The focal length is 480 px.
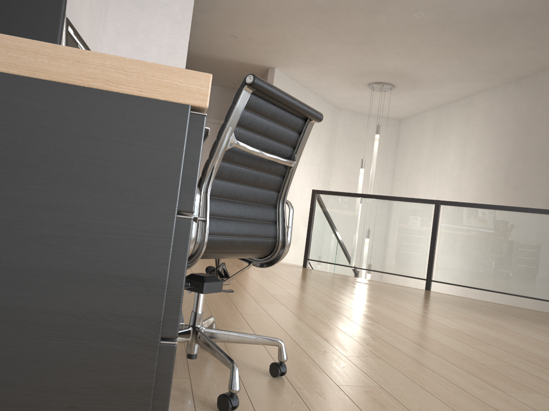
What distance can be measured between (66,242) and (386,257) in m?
5.23

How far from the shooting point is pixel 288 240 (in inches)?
71.7

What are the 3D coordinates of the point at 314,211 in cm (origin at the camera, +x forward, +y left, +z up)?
(606, -52, -7)

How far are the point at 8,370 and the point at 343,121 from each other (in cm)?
849

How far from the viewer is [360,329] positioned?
2774 millimetres

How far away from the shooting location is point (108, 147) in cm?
54

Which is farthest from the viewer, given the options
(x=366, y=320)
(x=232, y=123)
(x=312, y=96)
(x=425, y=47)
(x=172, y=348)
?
(x=312, y=96)

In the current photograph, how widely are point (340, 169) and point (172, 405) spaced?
24.7ft

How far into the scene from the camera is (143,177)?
0.55 m

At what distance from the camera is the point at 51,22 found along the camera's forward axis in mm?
1019

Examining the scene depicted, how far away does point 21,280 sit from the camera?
52cm

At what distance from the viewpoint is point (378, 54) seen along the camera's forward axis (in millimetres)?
5739

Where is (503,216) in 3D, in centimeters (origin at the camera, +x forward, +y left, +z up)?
(490, -236, -11)

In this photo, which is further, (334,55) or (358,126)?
(358,126)

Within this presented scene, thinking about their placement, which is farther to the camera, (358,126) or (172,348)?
(358,126)

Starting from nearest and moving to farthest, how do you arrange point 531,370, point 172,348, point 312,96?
point 172,348 → point 531,370 → point 312,96

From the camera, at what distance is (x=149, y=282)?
555 millimetres

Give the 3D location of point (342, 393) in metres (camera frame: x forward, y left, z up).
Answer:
(1.68, -0.24, -0.66)

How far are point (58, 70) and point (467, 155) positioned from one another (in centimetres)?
697

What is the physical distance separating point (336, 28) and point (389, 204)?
205 centimetres

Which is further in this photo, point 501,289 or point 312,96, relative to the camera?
point 312,96

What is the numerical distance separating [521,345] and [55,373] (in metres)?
3.02

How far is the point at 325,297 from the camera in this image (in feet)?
12.5
